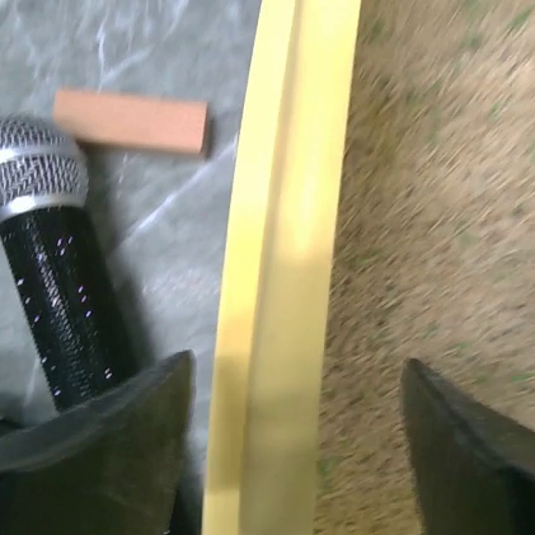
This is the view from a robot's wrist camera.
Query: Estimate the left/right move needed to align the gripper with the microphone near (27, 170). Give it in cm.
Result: Left by 11.8 cm
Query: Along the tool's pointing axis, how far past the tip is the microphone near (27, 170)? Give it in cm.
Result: 9.4 cm
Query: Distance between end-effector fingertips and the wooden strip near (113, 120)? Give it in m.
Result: 0.173 m
